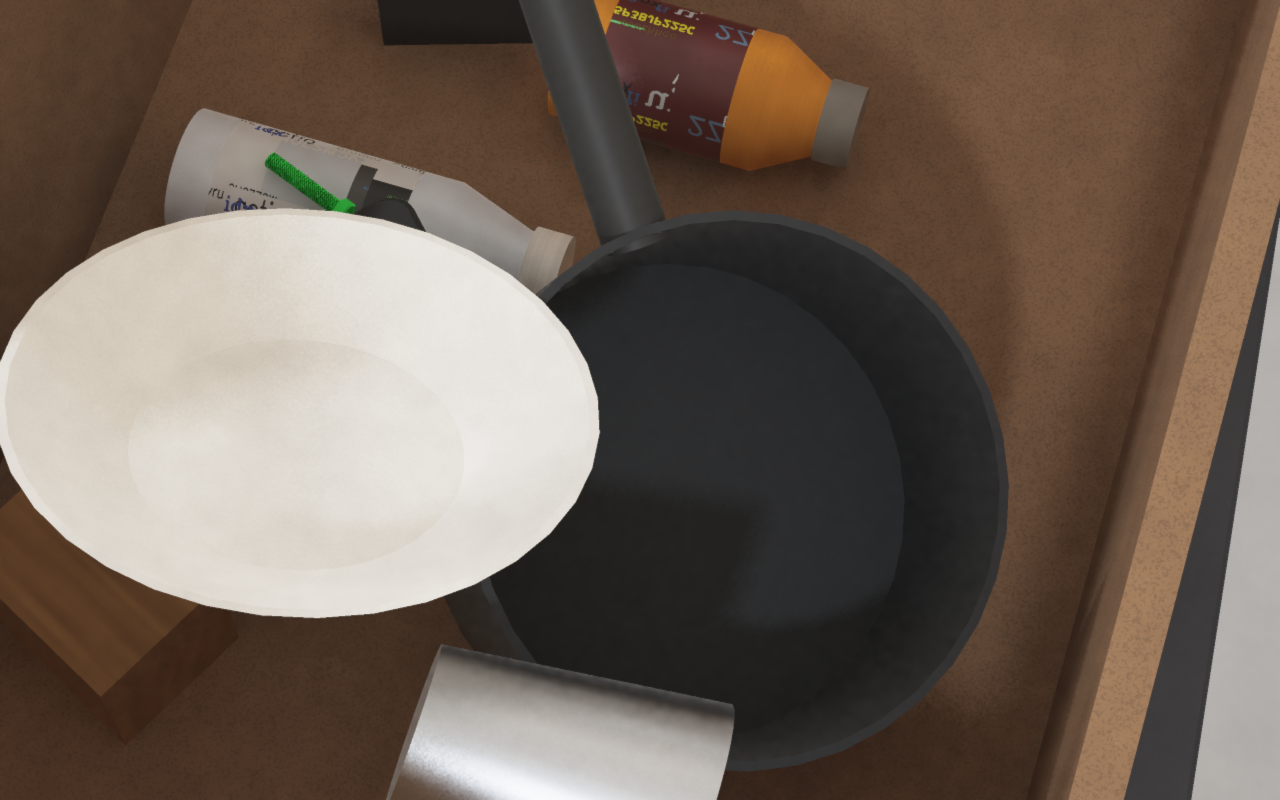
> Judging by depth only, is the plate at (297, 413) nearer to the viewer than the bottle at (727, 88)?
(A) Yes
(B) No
(A)
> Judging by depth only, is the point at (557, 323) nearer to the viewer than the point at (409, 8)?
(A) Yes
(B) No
(A)
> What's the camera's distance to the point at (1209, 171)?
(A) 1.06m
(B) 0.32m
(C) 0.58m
(A)
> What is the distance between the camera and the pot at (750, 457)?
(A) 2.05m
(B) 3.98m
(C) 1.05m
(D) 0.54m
(C)
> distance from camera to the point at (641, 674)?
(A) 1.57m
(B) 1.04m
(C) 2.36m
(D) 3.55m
(B)
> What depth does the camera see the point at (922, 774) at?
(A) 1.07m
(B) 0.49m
(A)
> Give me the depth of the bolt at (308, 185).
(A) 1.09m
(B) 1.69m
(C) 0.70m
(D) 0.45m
(A)
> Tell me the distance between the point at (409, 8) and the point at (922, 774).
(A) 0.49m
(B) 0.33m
(B)
